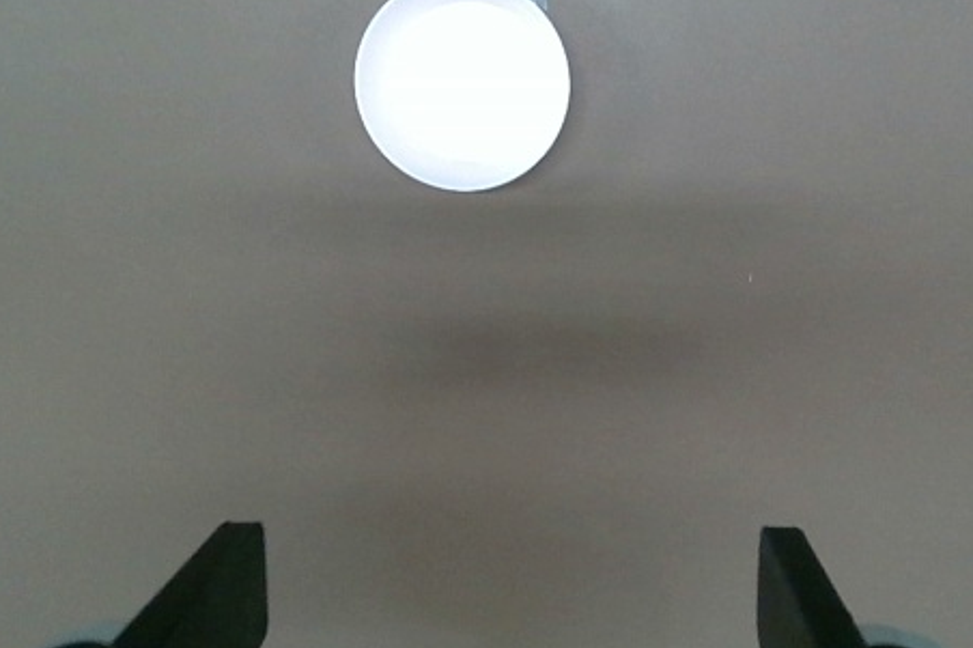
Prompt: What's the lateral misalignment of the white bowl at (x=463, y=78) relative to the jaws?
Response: left 53 millimeters

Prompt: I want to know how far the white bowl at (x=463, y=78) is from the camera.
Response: 499 millimeters

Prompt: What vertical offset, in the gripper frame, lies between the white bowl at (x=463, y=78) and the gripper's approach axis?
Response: up 121 millimeters

